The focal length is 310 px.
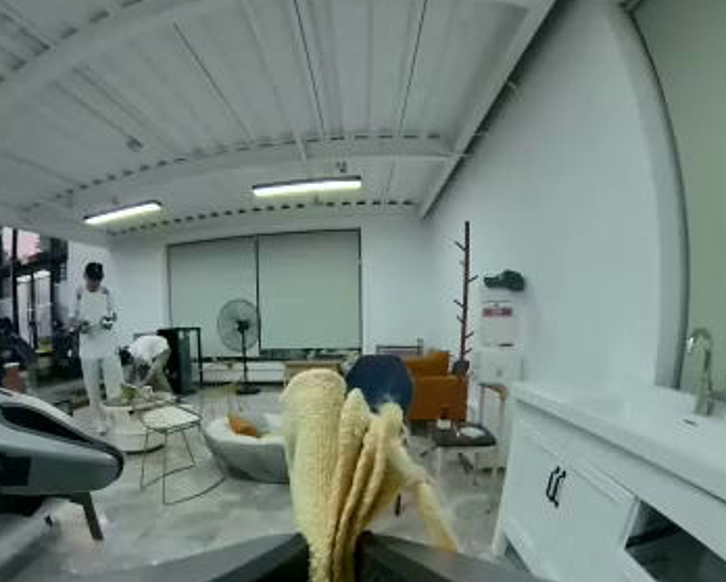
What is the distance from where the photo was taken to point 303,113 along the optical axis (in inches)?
112.78

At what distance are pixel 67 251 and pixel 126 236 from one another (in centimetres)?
101.7

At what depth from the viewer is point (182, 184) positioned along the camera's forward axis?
149.41 inches

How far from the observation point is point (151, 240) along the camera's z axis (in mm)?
4708

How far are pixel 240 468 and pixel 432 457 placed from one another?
1.403m

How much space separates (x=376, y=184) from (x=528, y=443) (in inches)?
159.67

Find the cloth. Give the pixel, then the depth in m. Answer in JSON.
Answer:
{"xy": [336, 480], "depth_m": 0.085}

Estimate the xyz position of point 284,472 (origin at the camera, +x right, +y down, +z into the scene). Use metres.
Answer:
(-0.490, 1.114, 1.694)

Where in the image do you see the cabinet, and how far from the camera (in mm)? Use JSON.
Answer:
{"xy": [610, 507], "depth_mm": 557}

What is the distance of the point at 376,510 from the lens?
0.083m

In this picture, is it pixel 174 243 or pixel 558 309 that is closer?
pixel 558 309

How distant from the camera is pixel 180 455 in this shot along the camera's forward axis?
2049mm

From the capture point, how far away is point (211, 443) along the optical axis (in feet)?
5.769

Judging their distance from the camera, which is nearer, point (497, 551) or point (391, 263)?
point (497, 551)

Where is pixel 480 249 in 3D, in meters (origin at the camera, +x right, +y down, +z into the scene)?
(1.089, -0.413, 2.937)

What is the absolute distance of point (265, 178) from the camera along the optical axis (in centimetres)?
400.5

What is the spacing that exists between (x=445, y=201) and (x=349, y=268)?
1.728m

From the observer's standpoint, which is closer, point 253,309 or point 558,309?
point 558,309

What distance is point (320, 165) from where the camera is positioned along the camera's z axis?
3853 mm
